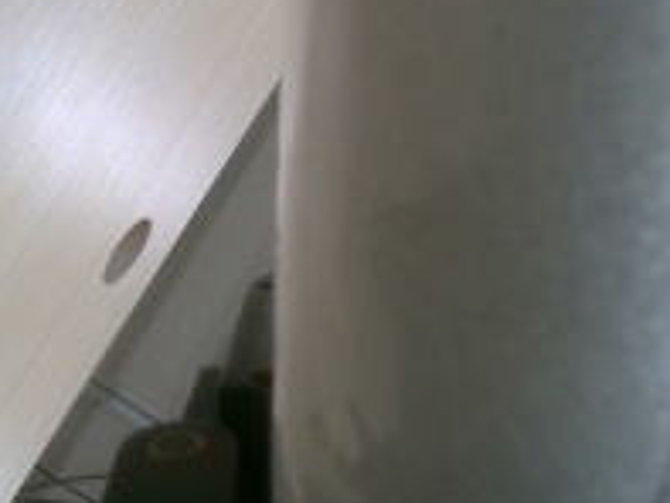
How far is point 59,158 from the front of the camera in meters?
0.290

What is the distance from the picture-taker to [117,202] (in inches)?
14.35

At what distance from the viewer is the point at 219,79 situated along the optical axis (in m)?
0.401

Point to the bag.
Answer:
(569, 280)

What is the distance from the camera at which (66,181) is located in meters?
0.307

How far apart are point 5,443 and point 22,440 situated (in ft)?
0.062

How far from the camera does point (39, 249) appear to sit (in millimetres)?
316

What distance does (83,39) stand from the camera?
0.260 m

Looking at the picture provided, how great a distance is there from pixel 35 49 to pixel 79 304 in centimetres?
18.8

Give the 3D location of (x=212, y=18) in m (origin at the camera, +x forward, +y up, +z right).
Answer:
(0.348, 0.108, -0.057)

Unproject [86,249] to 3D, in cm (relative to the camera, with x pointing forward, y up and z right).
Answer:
(36.4, 0.1, -12.2)

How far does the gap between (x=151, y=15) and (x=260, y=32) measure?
132 mm

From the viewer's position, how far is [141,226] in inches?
16.38

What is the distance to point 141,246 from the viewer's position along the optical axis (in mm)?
436
